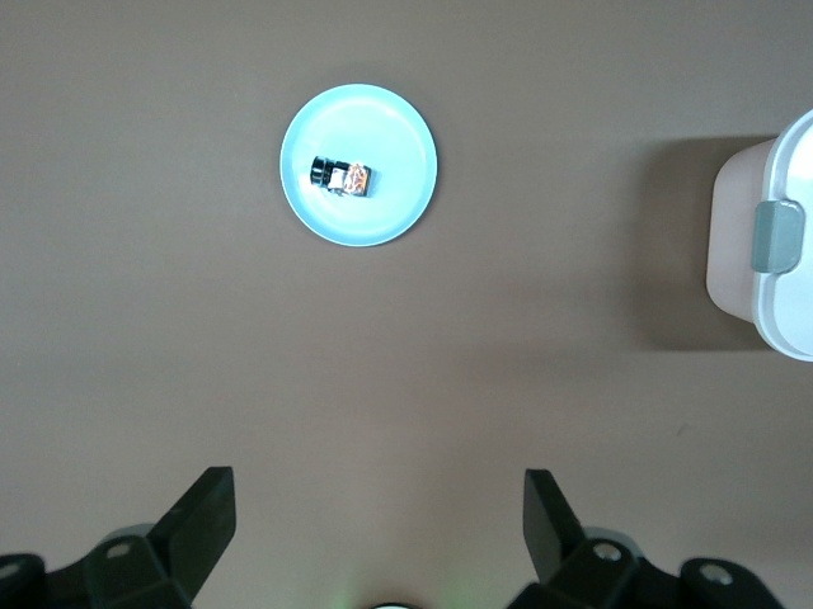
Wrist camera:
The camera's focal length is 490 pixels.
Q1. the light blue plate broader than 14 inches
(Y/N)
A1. N.

